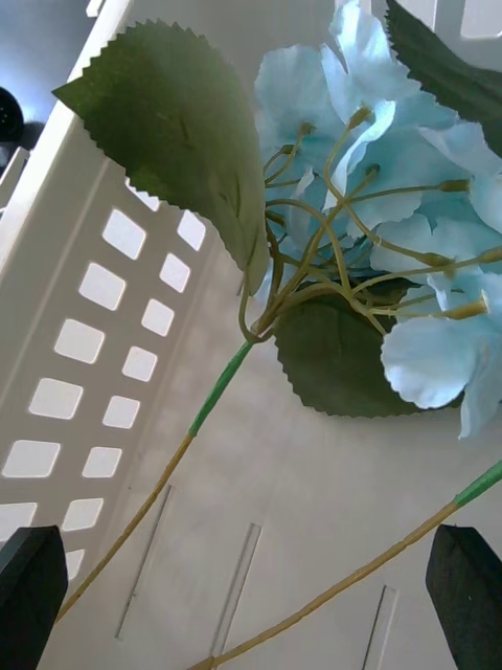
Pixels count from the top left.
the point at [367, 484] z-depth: 7.0 inches
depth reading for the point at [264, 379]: 8.2 inches
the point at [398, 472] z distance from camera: 6.9 inches
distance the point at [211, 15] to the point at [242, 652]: 11.2 inches
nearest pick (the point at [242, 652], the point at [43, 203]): the point at [43, 203]
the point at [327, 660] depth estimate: 6.5 inches
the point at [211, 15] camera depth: 7.2 inches
